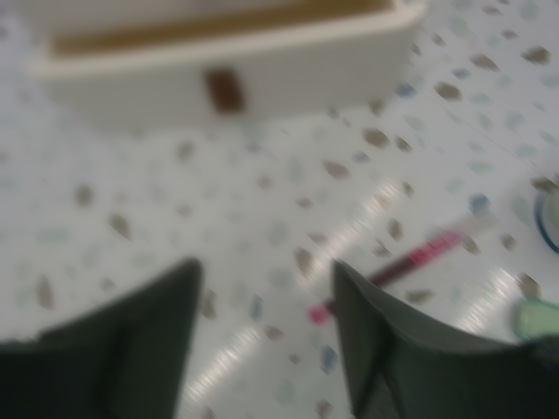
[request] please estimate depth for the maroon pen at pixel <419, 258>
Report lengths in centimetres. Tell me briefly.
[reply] Close to 22.5 centimetres.
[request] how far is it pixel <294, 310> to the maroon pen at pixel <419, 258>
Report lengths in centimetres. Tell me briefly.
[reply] approx 9.0 centimetres
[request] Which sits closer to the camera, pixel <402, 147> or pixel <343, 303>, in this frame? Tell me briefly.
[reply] Pixel <343, 303> is in front.
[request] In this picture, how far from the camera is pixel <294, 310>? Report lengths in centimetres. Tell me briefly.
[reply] 23.1 centimetres from the camera.
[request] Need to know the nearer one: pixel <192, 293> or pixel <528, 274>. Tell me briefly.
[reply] That's pixel <192, 293>.
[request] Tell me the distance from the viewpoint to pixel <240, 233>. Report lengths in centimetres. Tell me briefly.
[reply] 25.3 centimetres, roughly.
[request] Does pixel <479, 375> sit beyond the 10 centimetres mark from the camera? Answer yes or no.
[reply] No.
